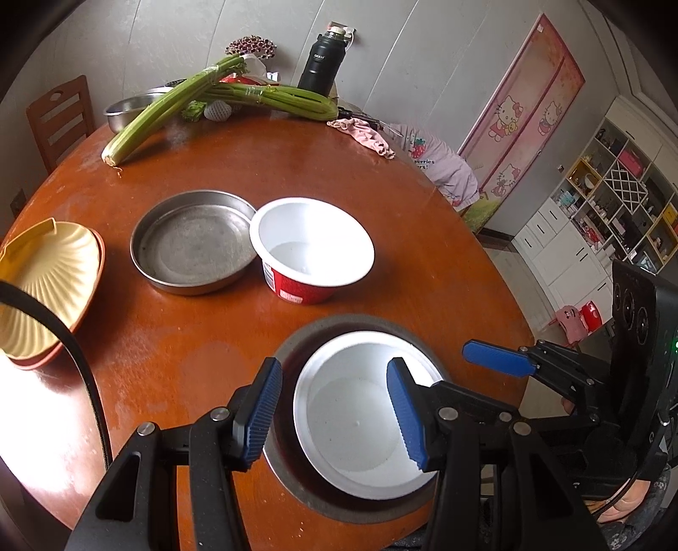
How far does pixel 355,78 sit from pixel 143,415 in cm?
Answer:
137.8
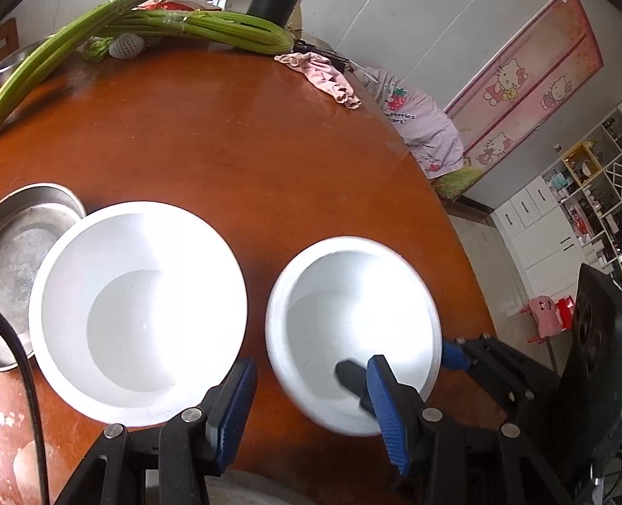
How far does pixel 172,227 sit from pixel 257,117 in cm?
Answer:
23.2
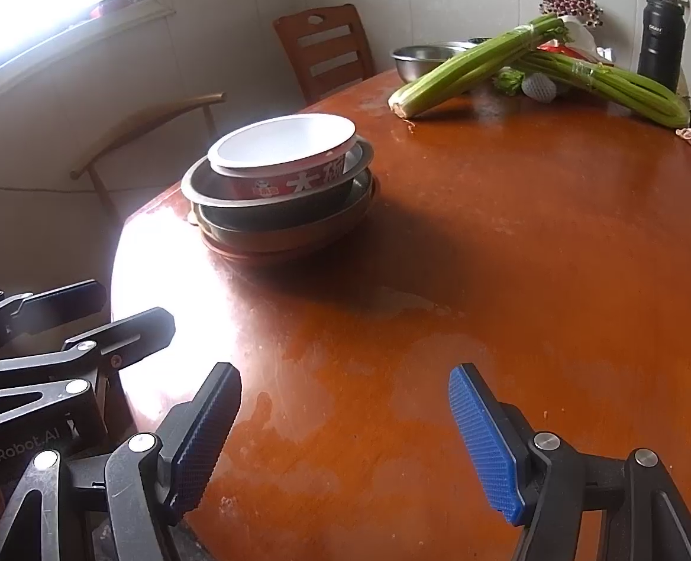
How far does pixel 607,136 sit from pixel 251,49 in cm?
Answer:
120.5
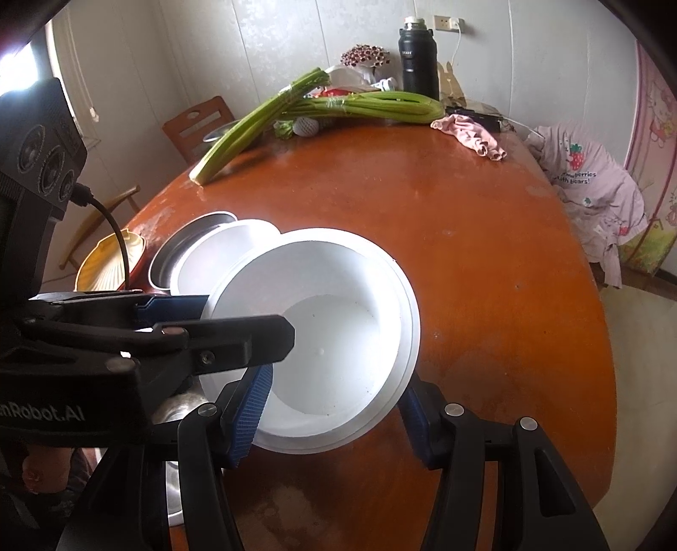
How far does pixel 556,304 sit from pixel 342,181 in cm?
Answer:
31.6
